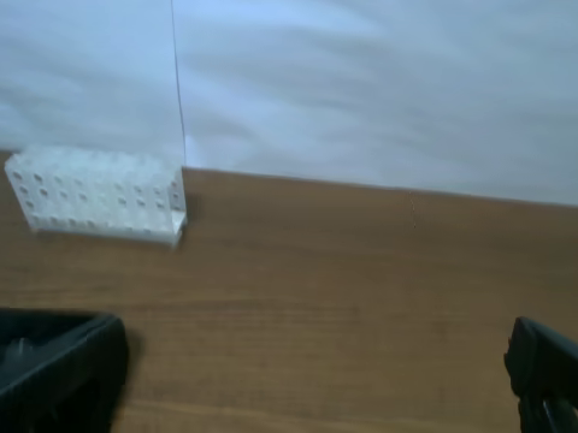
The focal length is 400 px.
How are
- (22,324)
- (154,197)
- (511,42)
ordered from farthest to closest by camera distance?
1. (511,42)
2. (154,197)
3. (22,324)

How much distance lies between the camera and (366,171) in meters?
0.620

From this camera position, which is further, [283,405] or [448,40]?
[448,40]

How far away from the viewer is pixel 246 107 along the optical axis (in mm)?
575

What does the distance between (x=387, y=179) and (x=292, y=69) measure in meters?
0.226

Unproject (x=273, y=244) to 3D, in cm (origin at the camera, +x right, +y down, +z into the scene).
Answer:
(-1.8, 3.6, 50.8)

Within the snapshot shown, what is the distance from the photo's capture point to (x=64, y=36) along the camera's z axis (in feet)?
1.770

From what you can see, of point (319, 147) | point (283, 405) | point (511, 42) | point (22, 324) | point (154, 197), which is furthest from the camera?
point (319, 147)

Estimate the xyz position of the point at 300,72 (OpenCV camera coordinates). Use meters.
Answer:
(0.017, -0.197, 0.541)

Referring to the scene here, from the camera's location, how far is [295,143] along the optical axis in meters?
0.602

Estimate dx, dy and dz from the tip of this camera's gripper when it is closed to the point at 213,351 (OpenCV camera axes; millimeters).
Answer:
(-77, 96, 276)

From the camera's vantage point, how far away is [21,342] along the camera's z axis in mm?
363

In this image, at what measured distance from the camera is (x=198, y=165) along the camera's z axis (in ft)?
2.083

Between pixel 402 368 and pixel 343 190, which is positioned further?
pixel 343 190

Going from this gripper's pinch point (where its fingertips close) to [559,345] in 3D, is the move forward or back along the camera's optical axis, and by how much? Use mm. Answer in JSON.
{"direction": "back", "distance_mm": 22}

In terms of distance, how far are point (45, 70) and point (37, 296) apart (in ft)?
1.080

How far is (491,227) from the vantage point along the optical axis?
0.563 m

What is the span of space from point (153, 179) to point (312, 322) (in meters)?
0.234

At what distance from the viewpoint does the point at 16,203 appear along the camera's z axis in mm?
548

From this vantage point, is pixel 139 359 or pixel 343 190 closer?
pixel 139 359

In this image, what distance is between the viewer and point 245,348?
38.0cm

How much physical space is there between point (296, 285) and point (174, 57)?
13.72 inches

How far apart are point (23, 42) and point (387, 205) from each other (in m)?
0.548

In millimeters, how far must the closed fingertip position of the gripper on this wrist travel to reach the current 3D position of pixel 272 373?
284

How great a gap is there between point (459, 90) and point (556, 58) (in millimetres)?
127

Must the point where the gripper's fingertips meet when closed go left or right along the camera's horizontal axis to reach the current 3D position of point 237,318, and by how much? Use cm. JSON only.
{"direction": "left", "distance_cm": 5.9}

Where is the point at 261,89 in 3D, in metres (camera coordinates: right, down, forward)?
(-0.037, -0.178, 0.558)
